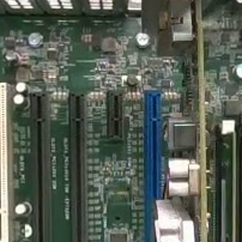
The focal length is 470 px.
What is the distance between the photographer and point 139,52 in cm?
26.5

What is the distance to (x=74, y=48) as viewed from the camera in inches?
10.44

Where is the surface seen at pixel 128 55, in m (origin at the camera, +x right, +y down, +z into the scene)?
(0.005, -0.036, 0.265)

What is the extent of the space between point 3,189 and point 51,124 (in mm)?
44

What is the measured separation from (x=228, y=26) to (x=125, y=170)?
0.327 ft

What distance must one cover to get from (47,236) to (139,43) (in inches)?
4.63

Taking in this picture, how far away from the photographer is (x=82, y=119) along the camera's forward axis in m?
0.255

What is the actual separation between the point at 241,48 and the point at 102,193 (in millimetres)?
113

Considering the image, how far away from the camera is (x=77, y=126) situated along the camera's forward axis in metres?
0.260

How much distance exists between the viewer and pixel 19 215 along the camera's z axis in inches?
10.07

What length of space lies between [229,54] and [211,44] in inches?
0.46

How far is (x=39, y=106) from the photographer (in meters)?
0.258

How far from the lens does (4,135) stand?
0.250 meters

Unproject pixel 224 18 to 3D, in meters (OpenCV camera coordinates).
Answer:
(0.059, -0.058, 0.266)

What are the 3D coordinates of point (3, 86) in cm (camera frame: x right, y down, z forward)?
(-6.1, -1.7, 25.0)

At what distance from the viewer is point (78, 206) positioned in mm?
261

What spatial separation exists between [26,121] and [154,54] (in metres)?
0.079

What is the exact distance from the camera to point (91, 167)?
0.864 ft
